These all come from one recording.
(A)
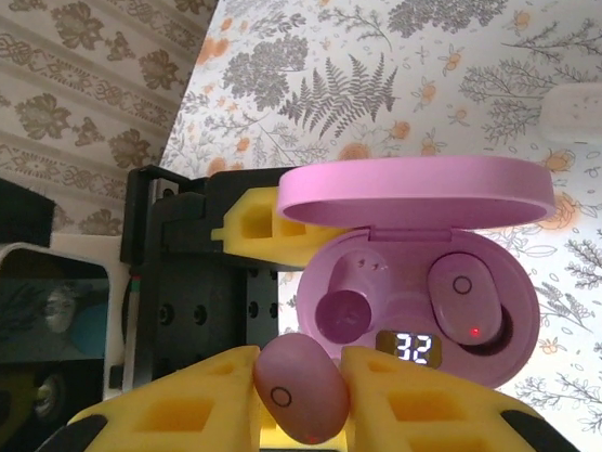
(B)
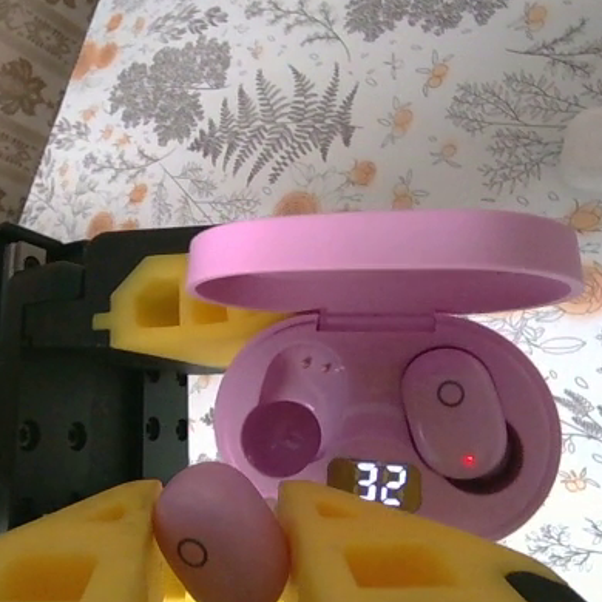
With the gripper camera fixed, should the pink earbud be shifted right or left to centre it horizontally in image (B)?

left

